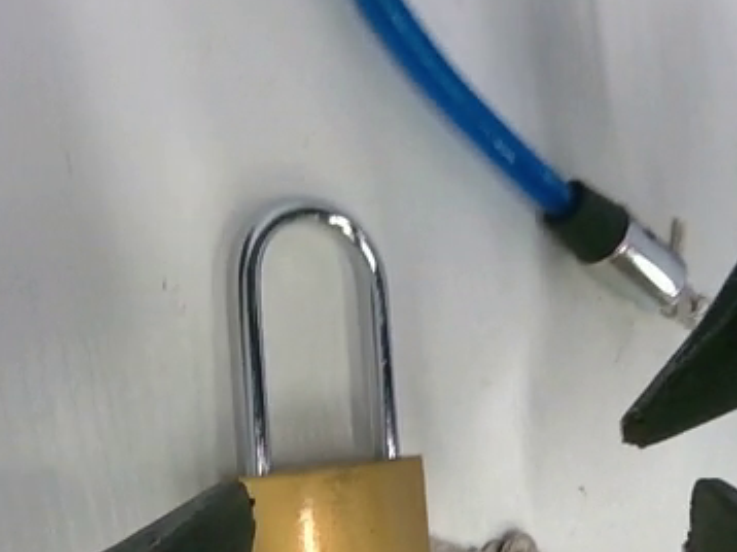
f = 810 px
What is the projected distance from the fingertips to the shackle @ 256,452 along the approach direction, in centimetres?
3.8 cm
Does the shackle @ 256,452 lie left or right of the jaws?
Left
